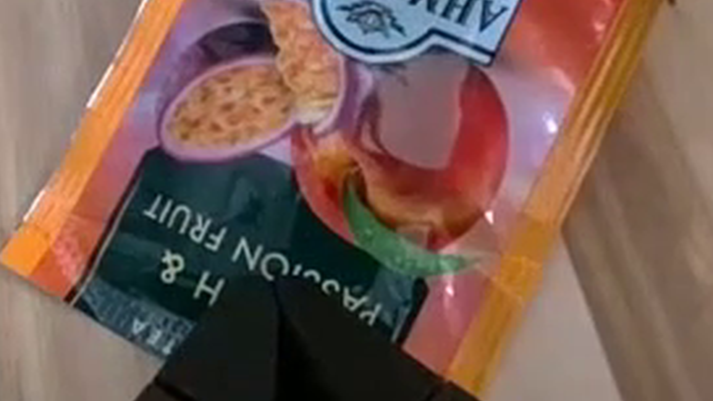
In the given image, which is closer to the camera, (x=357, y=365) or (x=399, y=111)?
(x=357, y=365)

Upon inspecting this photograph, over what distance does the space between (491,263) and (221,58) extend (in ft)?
0.15

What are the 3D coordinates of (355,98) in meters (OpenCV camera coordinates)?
(-0.001, -0.014, 0.117)

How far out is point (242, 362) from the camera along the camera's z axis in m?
0.08

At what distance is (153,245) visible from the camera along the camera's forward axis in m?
0.11

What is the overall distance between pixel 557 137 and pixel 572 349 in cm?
2.7

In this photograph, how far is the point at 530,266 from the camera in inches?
4.43

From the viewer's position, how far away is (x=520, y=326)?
111 millimetres

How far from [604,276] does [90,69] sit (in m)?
0.08

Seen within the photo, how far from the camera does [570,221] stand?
0.12 m

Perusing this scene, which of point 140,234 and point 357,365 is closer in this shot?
point 357,365

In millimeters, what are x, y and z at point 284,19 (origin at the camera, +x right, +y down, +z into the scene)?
(-11, -26, 121)

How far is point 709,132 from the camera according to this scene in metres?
0.12

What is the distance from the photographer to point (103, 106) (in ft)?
0.39

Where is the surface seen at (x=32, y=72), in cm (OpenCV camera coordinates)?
(-5.1, -2.0, 12.6)

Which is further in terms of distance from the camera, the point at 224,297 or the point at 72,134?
the point at 72,134

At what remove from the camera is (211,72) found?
4.69 inches

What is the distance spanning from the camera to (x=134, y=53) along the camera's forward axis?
0.401 ft

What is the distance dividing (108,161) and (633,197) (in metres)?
0.07

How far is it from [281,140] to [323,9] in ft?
0.07

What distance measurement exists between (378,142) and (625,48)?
36 mm
